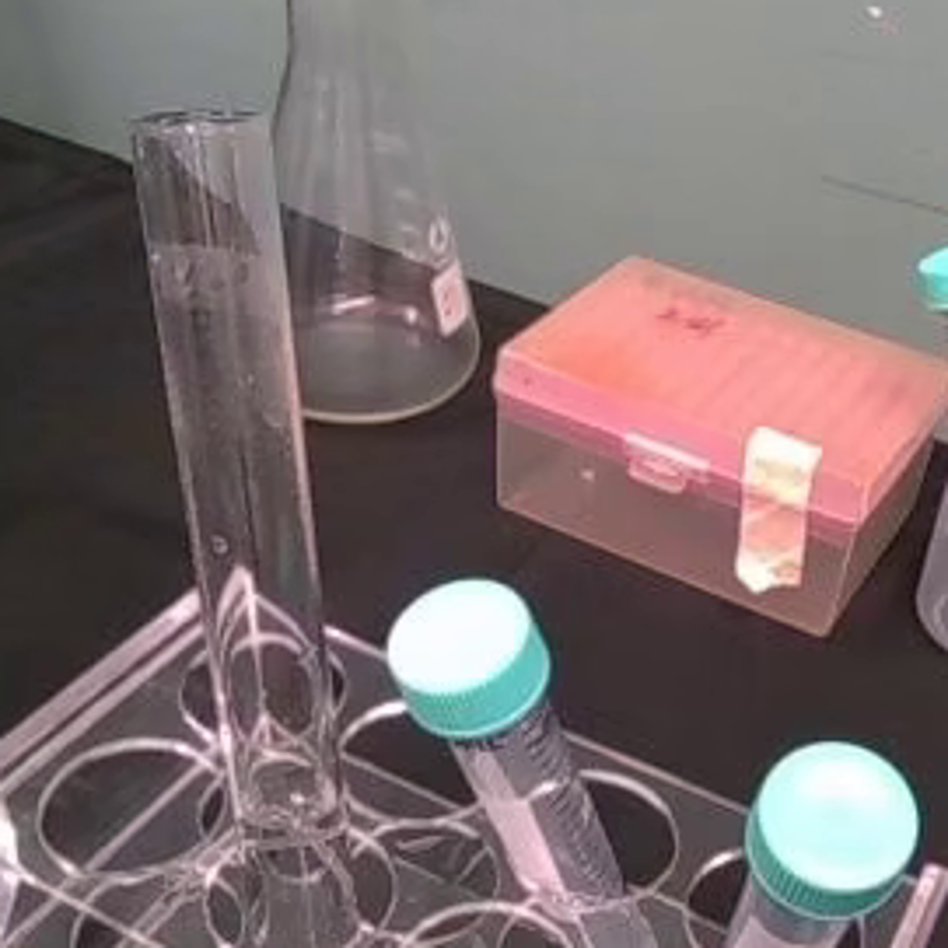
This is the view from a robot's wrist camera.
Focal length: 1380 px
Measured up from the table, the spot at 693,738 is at 0.0 cm.
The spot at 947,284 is 10.3 cm above the table.
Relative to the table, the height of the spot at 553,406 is 4.5 cm.
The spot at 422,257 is 5.3 cm above the table.
